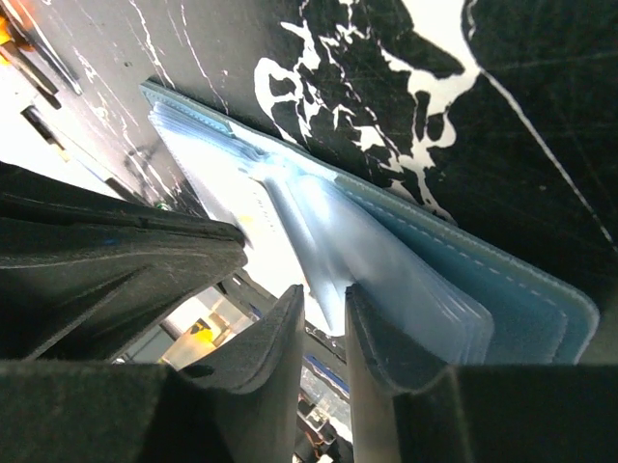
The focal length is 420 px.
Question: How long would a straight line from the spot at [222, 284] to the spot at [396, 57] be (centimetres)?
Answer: 38.8

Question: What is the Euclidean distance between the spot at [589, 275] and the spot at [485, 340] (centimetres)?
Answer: 2.8

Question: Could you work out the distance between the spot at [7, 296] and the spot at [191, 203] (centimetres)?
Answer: 13.2

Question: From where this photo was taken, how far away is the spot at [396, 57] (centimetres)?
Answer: 6.5

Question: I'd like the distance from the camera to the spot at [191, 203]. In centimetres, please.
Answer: 25.4

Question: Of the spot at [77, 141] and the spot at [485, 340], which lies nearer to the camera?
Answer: spot at [485, 340]

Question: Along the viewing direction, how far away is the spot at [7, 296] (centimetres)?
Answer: 12.9

